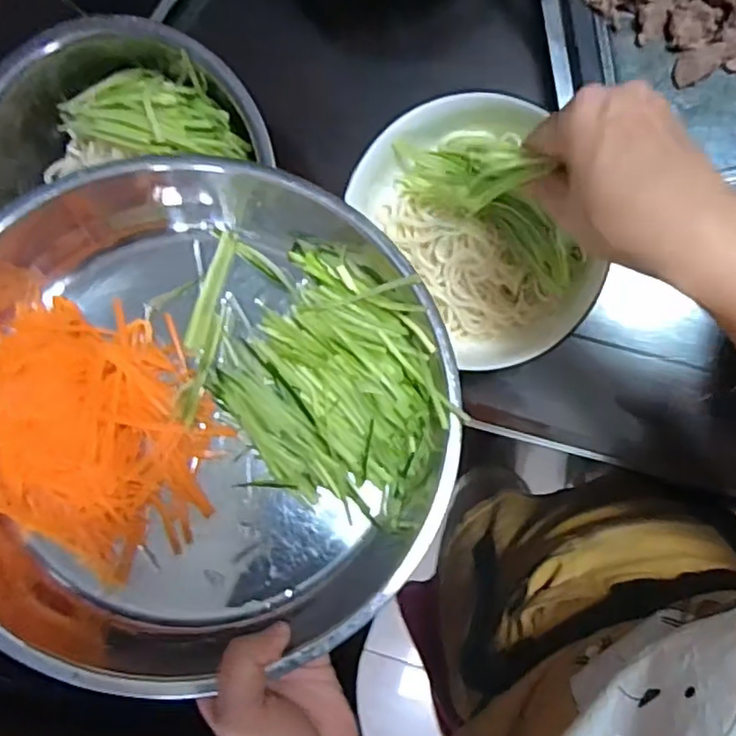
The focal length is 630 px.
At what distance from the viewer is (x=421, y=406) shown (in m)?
0.368

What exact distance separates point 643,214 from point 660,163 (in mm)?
25

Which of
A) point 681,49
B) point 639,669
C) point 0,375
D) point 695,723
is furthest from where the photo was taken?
point 681,49

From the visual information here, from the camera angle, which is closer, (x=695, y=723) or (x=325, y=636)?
(x=695, y=723)

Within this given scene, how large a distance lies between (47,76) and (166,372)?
249 mm

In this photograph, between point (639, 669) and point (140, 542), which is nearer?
point (639, 669)

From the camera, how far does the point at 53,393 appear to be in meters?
0.345

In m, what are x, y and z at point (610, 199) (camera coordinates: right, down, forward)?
(0.108, -0.073, 0.276)

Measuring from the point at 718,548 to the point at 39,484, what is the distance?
42.0 centimetres

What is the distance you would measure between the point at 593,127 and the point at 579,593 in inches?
11.28

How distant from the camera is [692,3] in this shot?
0.448 meters

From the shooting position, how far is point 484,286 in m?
0.445

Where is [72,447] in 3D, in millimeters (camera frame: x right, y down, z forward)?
(-150, 43, 341)

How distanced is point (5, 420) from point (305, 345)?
15.8 centimetres

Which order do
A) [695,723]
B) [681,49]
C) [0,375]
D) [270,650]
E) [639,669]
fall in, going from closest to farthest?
[695,723] → [639,669] → [270,650] → [0,375] → [681,49]

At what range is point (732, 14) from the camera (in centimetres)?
44.0

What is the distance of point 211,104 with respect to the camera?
0.478 m

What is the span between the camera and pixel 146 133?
464 millimetres

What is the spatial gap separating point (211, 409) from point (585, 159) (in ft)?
0.803

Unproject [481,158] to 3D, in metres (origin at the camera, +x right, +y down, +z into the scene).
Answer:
(0.066, -0.117, 0.365)

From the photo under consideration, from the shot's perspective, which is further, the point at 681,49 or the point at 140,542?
the point at 681,49

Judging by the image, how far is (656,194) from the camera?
26.4 centimetres

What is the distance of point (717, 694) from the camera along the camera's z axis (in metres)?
0.216
